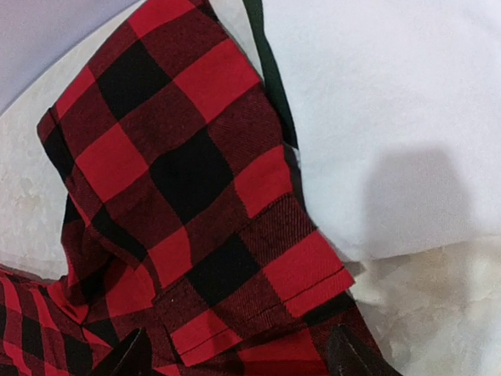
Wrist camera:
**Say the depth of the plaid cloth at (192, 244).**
Looking through the camera, the plaid cloth at (192, 244) is about 13.4 centimeters away.

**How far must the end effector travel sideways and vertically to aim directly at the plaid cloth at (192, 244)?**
The end effector points straight at the plaid cloth at (192, 244) after shifting 2.1 centimeters to the left and 1.0 centimeters up.

